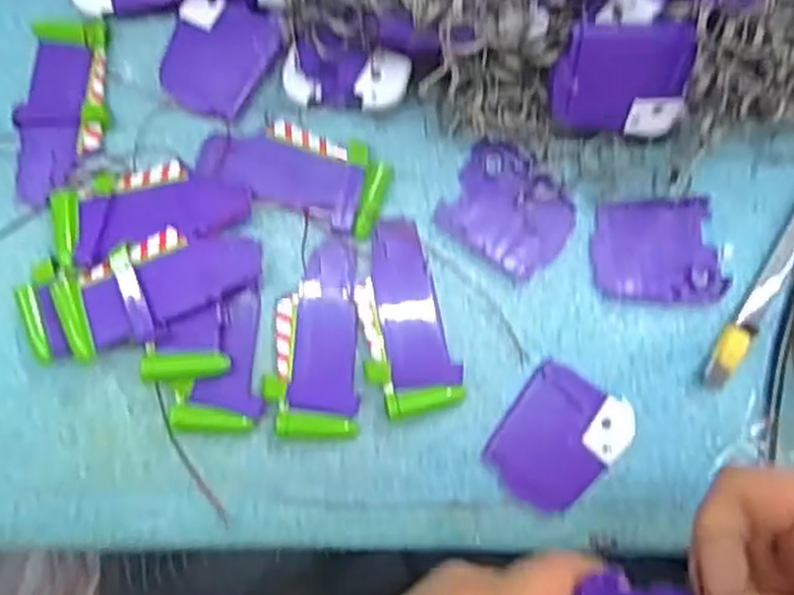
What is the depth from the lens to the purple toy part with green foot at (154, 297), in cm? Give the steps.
Edge pixels: (25, 334), (262, 247)
Real span across the line of sight: about 11.5 cm
Span in pixels = sqrt((262 - 25)^2 + (334 - 247)^2) = 252 px
Focal length: about 770 px
Distance = focal length * real span / span in pixels = 770 * 11.5 / 252 = 35.1 cm
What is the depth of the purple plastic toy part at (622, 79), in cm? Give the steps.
Edge pixels: (550, 79), (690, 79)
Real span across the line of sight: about 6.2 cm
Span in pixels = 690 - 550 = 140 px
Distance = focal length * real span / span in pixels = 770 * 6.2 / 140 = 34.1 cm
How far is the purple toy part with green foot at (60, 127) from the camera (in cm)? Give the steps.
Edge pixels: (44, 21), (44, 206)
Real span across the line of sight: about 8.9 cm
Span in pixels = 206 - 21 = 185 px
Distance = focal length * real span / span in pixels = 770 * 8.9 / 185 = 37.0 cm
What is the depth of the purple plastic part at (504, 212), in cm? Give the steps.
Edge pixels: (459, 171), (566, 243)
Real span across the line of sight: about 6.2 cm
Span in pixels = sqrt((566 - 459)^2 + (243 - 171)^2) = 129 px
Distance = focal length * real span / span in pixels = 770 * 6.2 / 129 = 37.0 cm
